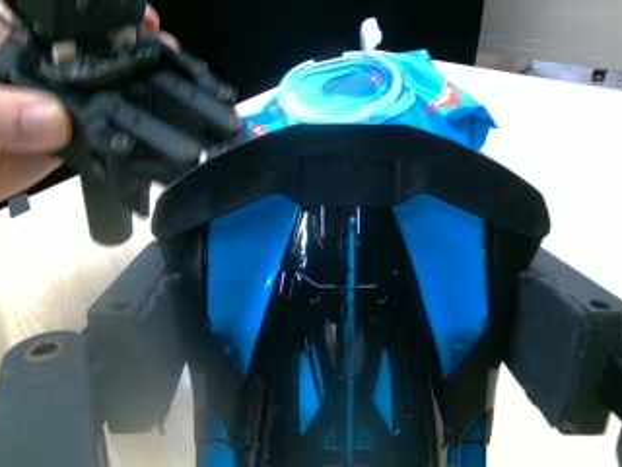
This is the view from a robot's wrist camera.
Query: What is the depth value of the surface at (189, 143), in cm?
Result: 14.9 centimeters
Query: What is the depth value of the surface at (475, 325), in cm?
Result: 7.8 centimeters
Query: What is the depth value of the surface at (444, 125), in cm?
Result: 32.9 centimeters
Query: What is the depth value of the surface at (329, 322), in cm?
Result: 8.2 centimeters
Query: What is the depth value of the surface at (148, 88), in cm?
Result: 17.5 centimeters
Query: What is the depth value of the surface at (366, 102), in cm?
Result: 34.6 centimeters
